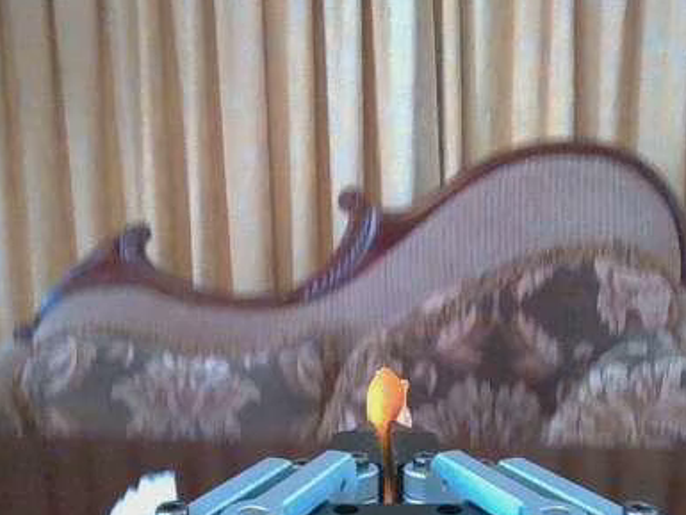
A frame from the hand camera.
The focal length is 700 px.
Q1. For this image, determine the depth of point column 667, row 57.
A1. 2.12 meters.

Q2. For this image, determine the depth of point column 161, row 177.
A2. 2.29 meters.

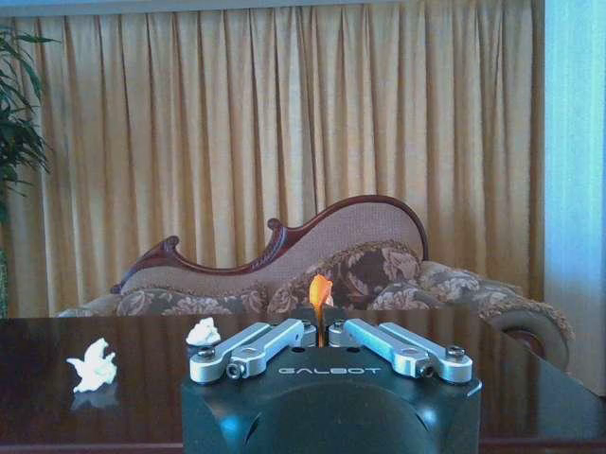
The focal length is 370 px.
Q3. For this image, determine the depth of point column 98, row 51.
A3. 2.45 meters.

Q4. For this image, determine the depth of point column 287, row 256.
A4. 1.97 meters.

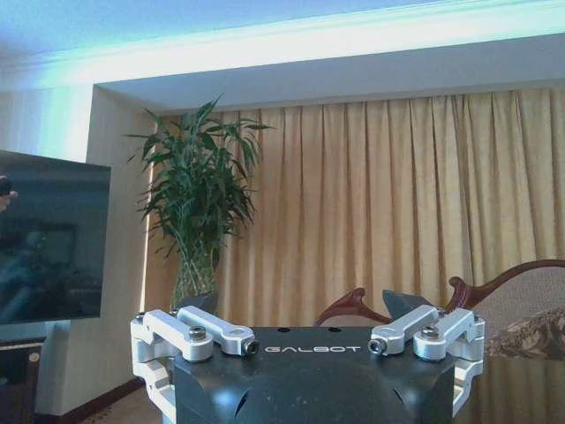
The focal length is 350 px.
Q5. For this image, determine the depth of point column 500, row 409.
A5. 0.57 meters.

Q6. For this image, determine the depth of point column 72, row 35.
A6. 2.28 meters.

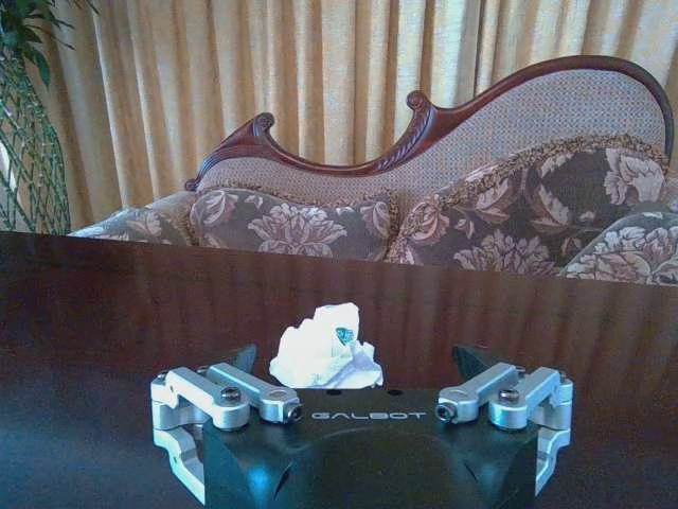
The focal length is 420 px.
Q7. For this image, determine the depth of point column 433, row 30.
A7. 1.75 meters.

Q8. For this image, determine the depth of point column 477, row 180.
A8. 1.22 meters.

